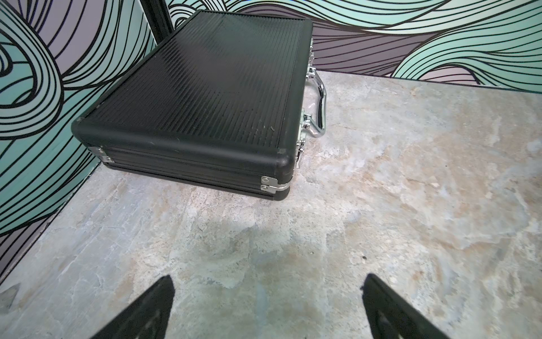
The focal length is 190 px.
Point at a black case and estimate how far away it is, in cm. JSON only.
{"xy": [198, 118], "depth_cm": 19.1}
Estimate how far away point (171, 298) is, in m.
0.093
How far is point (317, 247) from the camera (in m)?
0.179
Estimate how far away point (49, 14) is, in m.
0.211
